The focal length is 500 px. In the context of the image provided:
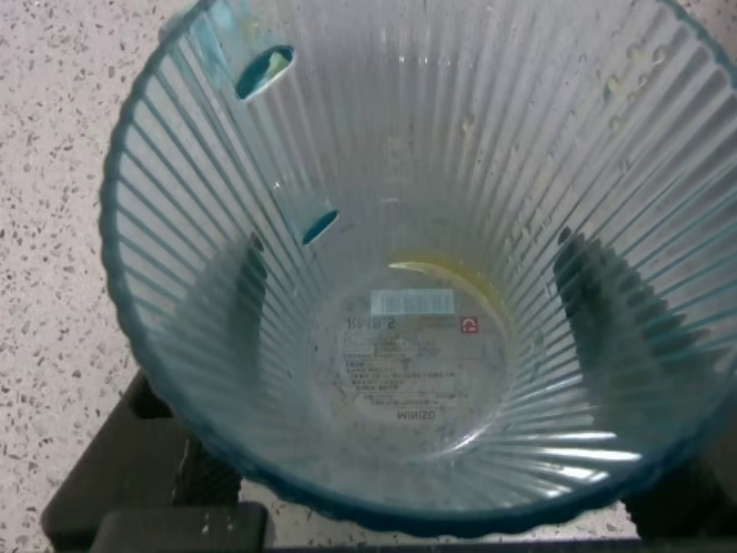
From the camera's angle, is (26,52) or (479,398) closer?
(479,398)

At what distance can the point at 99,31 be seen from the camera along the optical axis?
21.5 centimetres

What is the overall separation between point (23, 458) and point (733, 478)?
220mm

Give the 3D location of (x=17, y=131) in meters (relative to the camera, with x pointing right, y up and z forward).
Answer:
(-0.151, 0.062, 0.212)

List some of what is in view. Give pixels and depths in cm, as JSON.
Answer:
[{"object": "cup", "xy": [427, 354], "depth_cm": 15.2}]

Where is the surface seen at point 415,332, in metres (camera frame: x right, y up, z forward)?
(0.015, -0.017, 0.154)

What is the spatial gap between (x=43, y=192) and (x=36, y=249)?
0.024 metres

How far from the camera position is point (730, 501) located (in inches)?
2.57

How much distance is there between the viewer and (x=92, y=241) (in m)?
0.199

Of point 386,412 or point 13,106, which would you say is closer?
point 386,412

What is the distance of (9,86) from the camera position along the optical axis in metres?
0.216

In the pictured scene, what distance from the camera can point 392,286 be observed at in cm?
15.8

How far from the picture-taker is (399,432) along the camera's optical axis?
0.484 ft

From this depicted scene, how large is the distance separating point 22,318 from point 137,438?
160 mm

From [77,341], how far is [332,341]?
109 mm

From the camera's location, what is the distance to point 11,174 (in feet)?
0.684

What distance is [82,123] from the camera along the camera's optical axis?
8.20 inches

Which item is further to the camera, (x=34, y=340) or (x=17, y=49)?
(x=17, y=49)
